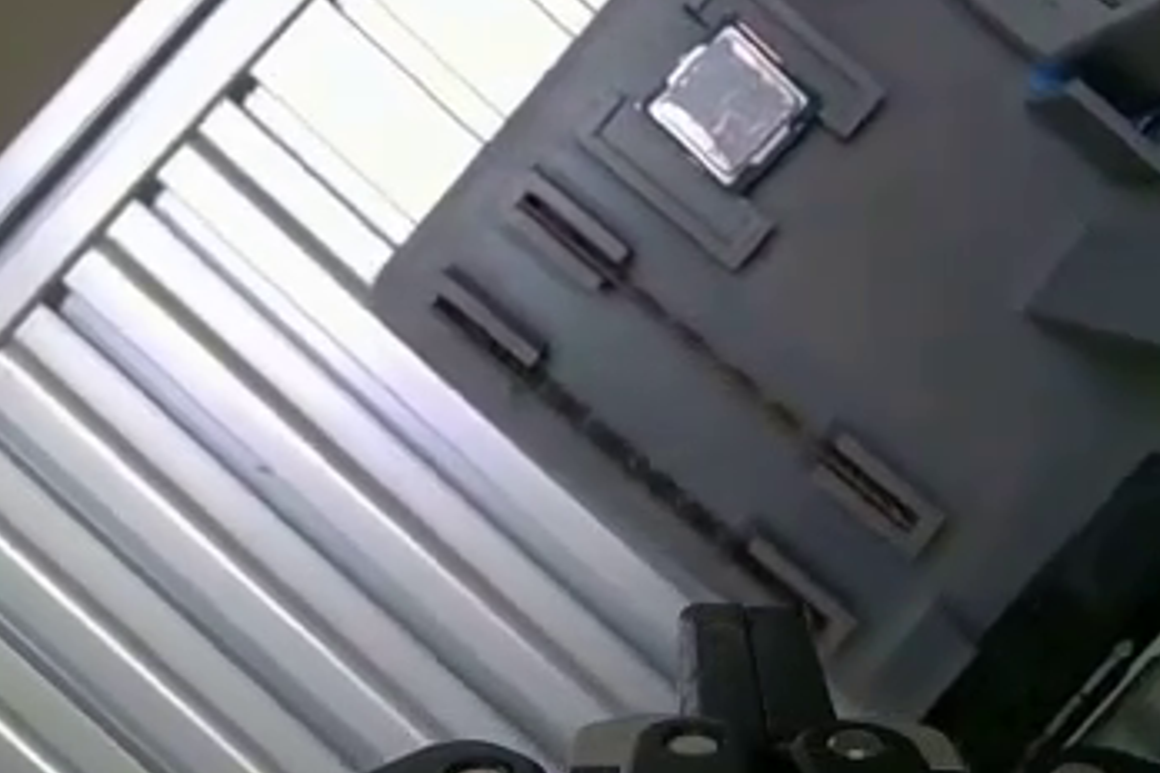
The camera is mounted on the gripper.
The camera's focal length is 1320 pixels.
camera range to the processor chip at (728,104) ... 14 inches
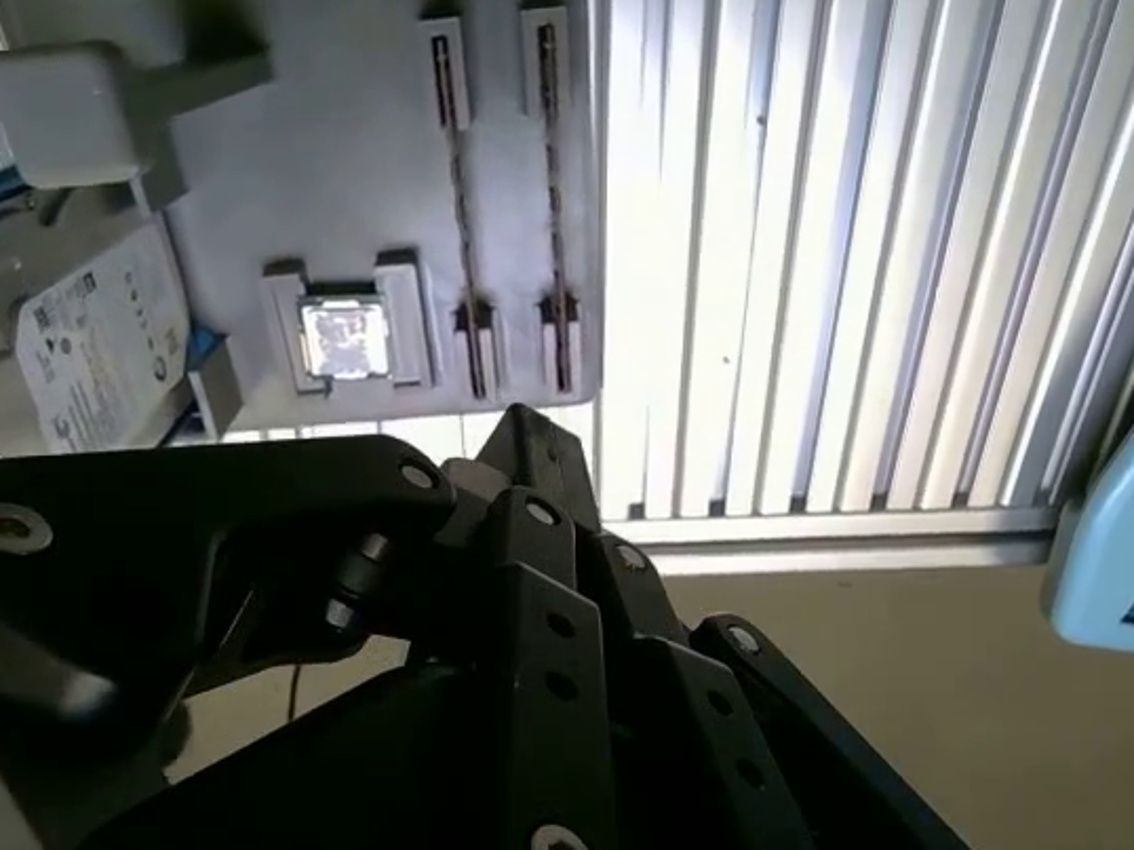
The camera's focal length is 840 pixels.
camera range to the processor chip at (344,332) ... 14 inches
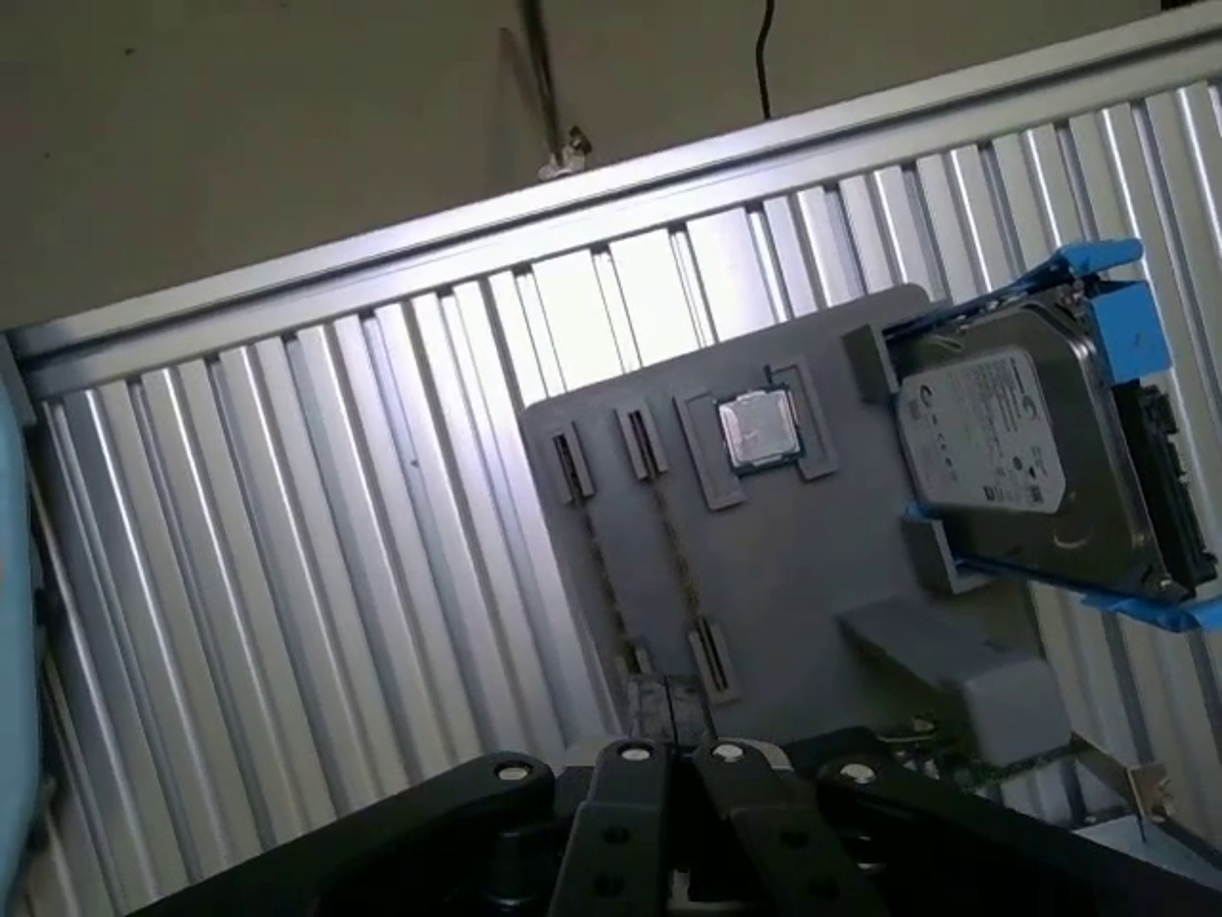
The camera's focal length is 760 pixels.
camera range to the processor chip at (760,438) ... 14 inches
